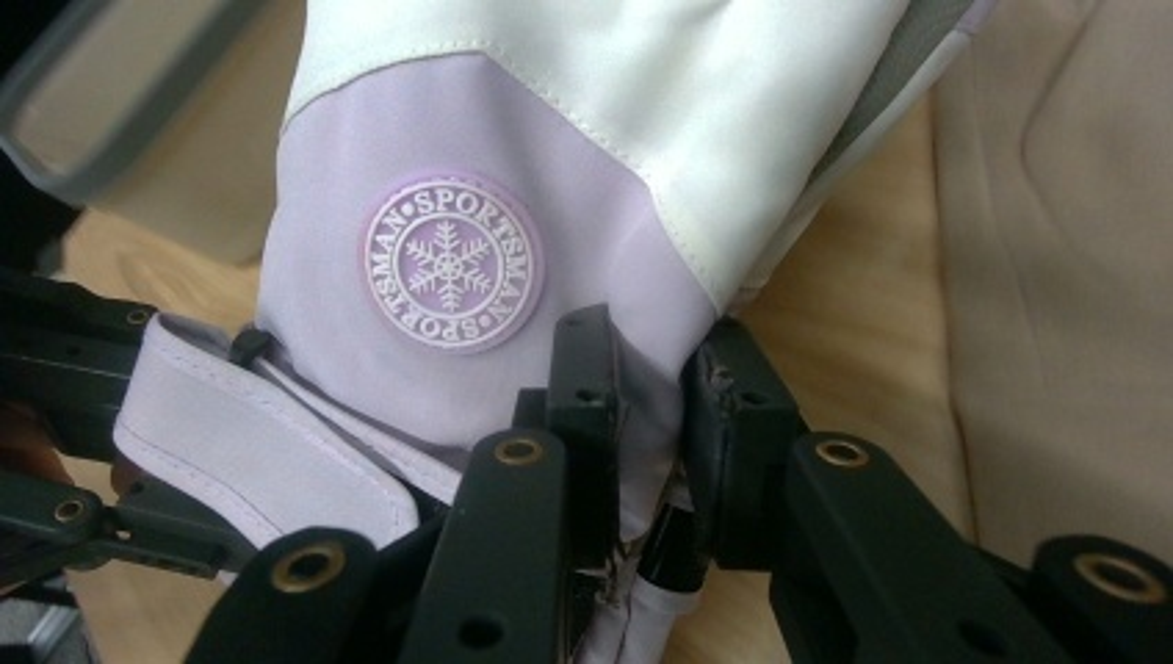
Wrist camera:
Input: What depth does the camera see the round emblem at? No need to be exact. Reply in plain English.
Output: I'd estimate 10 cm.
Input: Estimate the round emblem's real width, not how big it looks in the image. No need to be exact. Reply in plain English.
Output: Close to 3 cm.
